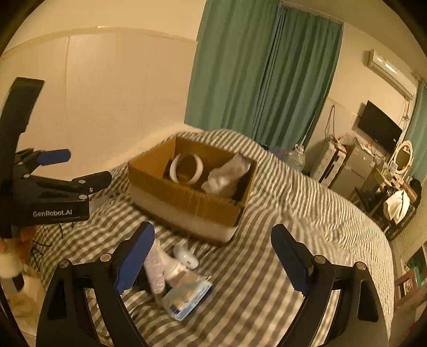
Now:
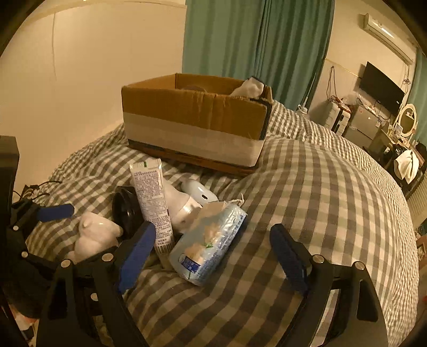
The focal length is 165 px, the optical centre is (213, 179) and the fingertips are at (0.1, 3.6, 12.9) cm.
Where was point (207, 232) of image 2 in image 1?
[185, 293]
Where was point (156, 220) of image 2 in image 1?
[155, 278]
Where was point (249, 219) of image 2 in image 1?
[213, 287]
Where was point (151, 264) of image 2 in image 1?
[149, 301]
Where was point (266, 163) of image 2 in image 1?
[238, 240]
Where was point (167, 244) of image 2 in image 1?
[161, 292]
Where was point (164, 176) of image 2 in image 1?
[161, 240]
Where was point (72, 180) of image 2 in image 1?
[85, 226]
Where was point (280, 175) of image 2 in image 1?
[243, 255]
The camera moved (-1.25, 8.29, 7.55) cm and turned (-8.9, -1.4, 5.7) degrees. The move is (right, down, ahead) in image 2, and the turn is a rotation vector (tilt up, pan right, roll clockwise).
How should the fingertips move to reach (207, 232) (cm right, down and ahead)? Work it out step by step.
Match in image 1: (185, 293)
Lens distortion: too large to triangulate
Estimated depth ≈ 12.7 cm
Right of the camera = (x - centre x) · depth / focal length = (207 - 213) · 12.7 / 165 = -0.5 cm
Down from the camera = (y - centre y) · depth / focal length = (232 - 179) · 12.7 / 165 = 4.1 cm
Offset = (right, down, depth) - fingertips = (-0.5, 4.1, 12.7) - (0.1, 3.6, 12.9) = (-0.6, 0.5, -0.2) cm
Would the fingertips close on that exact spot? yes
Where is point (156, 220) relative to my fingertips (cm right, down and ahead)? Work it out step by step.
Match in image 1: (155, 278)
Lens distortion: too large to triangulate
Estimated depth ≈ 15.2 cm
Right of the camera ≈ -5.6 cm
Down from the camera ≈ 4.0 cm
Offset = (right, down, depth) - fingertips = (-5.6, 4.0, 15.2) - (0.1, 3.6, 12.9) = (-5.7, 0.4, 2.3) cm
Would the fingertips close on that exact spot? no
